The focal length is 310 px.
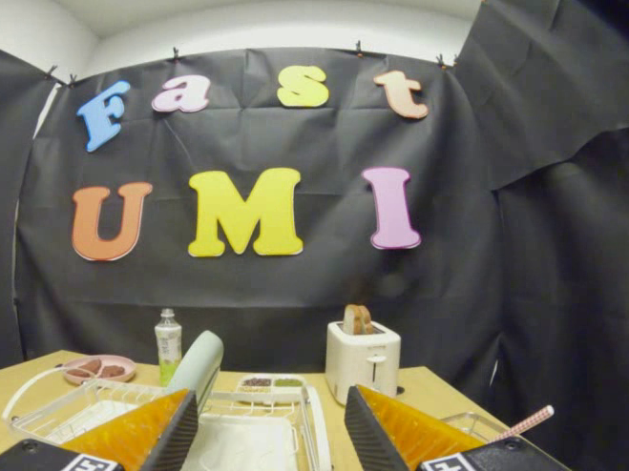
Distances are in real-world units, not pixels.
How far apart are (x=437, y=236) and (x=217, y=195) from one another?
72.1cm

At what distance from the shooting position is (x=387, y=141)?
1.023 metres

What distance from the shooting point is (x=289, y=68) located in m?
1.037

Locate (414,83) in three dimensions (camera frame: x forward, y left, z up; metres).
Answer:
(1.076, -0.433, 0.734)

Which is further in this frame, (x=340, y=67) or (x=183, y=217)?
(x=340, y=67)

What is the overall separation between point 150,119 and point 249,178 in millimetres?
478

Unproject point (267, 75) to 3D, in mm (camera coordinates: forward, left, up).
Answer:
(1019, 151, 713)

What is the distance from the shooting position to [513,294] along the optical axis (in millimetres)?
859

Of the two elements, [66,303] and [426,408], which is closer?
[426,408]

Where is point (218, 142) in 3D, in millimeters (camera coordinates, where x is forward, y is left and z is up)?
(939, 304, 361)

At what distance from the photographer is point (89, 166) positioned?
0.857m

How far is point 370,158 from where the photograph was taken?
3.278 ft

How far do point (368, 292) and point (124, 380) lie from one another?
73.8 cm

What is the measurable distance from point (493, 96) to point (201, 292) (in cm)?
128.4

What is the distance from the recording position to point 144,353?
2.511ft

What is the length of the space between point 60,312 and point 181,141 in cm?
78.8

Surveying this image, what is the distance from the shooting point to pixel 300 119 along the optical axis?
99.1 centimetres

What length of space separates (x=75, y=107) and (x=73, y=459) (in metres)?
1.451

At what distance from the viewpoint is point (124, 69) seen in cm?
96.0

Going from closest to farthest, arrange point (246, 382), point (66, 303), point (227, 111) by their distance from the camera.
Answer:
1. point (246, 382)
2. point (66, 303)
3. point (227, 111)

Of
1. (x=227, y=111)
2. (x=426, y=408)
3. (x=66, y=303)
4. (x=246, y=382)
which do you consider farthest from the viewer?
(x=227, y=111)

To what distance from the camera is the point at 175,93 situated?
37.55 inches
